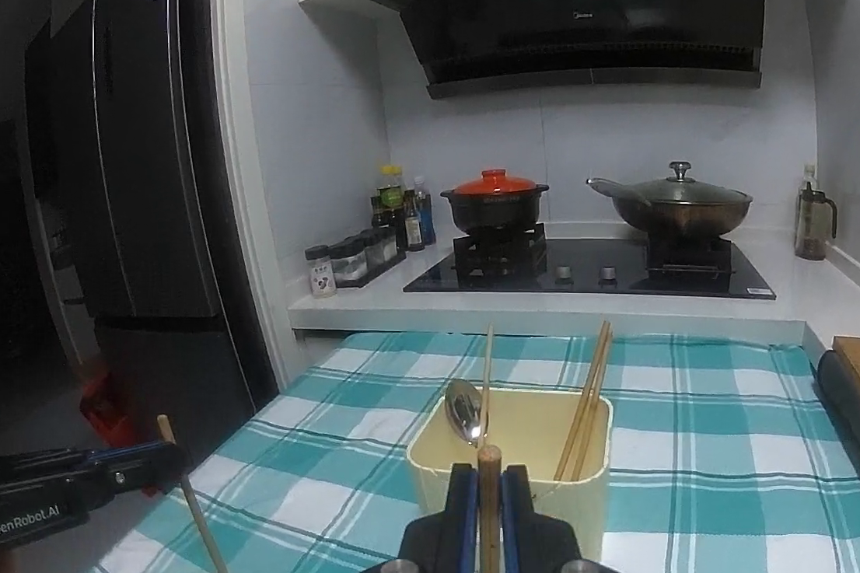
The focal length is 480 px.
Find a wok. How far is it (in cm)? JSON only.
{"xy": [681, 207], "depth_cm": 83.1}
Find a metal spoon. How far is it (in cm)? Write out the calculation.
Location: (461, 403)
Edge pixels: (462, 379), (462, 439)
Span in pixels = 439 − 379 = 60 px
Actual span ≈ 5.8 cm
Distance from the camera = focal length × actual span / span in pixels = 480 × 5.8 / 60 = 46.4 cm
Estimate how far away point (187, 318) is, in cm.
106.3
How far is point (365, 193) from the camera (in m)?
1.26
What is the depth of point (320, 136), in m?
1.04
